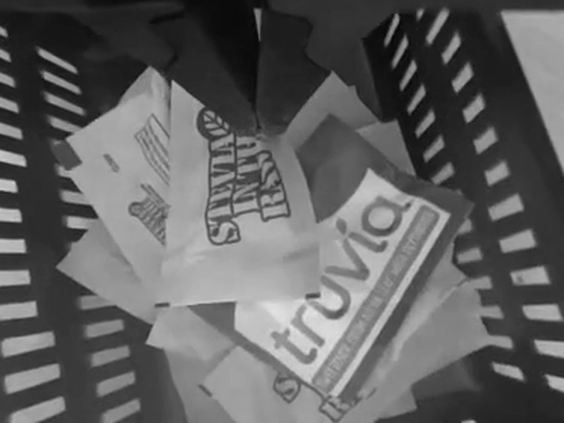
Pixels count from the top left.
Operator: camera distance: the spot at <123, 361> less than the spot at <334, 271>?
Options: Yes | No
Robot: No
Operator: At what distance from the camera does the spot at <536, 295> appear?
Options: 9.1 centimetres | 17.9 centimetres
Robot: 9.1 centimetres
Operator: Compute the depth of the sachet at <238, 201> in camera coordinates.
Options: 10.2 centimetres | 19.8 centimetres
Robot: 10.2 centimetres
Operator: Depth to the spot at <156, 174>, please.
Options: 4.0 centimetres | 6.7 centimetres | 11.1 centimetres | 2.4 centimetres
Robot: 11.1 centimetres
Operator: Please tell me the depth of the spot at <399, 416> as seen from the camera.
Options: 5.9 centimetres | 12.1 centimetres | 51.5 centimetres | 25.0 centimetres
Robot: 12.1 centimetres
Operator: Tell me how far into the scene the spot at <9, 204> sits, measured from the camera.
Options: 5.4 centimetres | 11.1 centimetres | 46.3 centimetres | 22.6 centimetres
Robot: 11.1 centimetres
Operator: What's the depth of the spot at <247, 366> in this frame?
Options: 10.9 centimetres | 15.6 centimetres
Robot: 10.9 centimetres
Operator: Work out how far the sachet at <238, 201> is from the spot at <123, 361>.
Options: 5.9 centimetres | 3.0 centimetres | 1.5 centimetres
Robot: 5.9 centimetres
